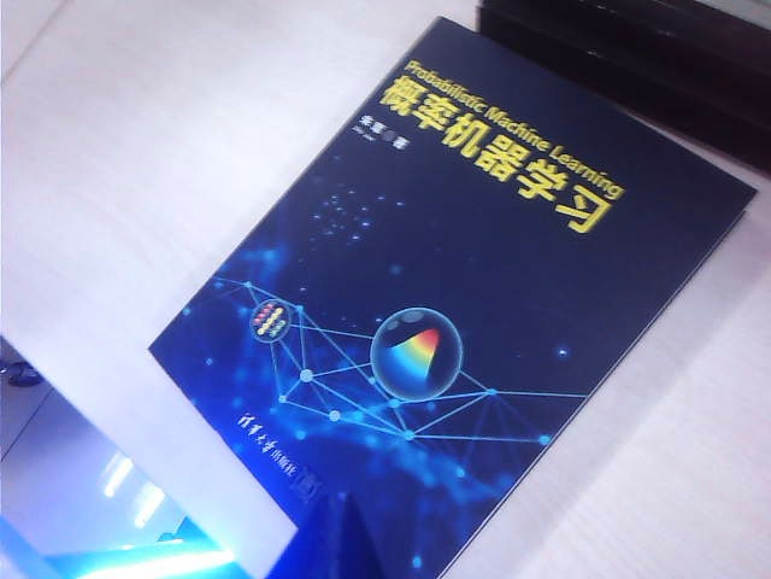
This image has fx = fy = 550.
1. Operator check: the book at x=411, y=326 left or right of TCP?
right
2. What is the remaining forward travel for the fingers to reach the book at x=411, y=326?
0.167 metres
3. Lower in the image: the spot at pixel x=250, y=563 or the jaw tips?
the spot at pixel x=250, y=563
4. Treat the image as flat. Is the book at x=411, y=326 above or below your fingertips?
above
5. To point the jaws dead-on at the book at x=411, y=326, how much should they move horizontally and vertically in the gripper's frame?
right by 0.015 metres and down by 0.082 metres
